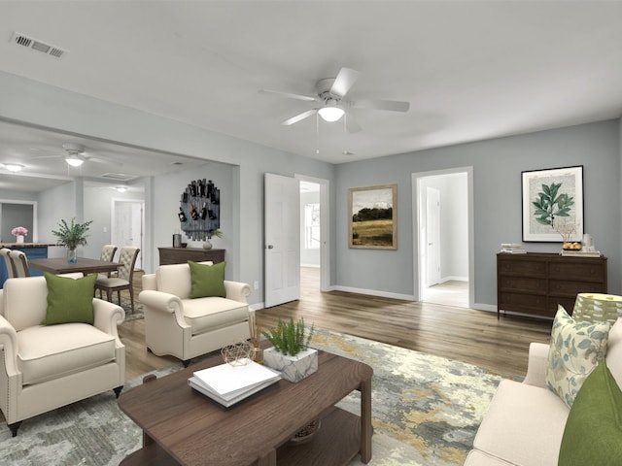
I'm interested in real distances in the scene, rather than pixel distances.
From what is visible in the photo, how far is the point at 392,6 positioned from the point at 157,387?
2.44 metres

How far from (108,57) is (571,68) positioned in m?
3.66

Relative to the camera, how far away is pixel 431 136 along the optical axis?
15.2ft

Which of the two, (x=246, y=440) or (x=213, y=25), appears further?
(x=213, y=25)

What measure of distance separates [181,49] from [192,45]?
0.41 ft

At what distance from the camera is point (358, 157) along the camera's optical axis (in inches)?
237

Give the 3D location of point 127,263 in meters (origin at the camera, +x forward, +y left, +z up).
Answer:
(5.11, 2.77, -0.46)

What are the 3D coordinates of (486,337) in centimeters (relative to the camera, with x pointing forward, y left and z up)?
(368, -191, -114)

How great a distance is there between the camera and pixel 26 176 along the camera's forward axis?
7.27 metres

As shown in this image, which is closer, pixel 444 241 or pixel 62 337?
pixel 62 337

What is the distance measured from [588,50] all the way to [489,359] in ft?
8.47

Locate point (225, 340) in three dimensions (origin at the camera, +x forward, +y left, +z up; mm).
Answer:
(3203, 806, -1018)

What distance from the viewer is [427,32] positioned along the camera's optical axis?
88.9 inches

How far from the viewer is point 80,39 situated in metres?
2.32

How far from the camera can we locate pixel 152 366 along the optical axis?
116 inches

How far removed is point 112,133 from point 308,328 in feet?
9.76

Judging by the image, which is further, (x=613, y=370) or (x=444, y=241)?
(x=444, y=241)

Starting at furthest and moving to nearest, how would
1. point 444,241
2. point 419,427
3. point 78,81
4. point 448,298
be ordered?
point 444,241 > point 448,298 > point 78,81 > point 419,427

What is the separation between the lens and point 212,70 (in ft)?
9.07

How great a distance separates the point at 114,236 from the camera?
951 cm

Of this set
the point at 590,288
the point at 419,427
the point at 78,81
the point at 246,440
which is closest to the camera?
the point at 246,440

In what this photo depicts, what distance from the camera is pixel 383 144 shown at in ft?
16.7

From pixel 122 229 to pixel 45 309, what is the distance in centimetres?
803
